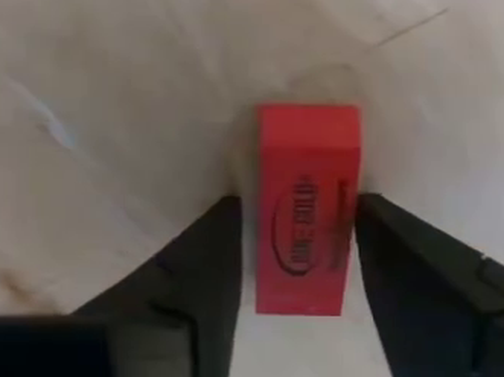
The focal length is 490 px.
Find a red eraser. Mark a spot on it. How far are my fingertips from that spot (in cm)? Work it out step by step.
Where the fingertips would meet: pixel (297, 214), depth: about 10.9 cm
Red eraser: pixel (311, 133), depth: about 9.0 cm
Forward = object depth - fingertip depth = 9.0 - 10.9 = -1.9 cm
Right of the fingertips: about 0.1 cm
Down from the fingertips: about -1.8 cm
Distance = sqrt(forward^2 + right^2 + down^2) = sqrt((-1.9)^2 + 0.1^2 + (-1.8)^2) = 2.6 cm
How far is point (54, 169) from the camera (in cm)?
9.9
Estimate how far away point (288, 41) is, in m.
0.090
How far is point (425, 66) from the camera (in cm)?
9.3
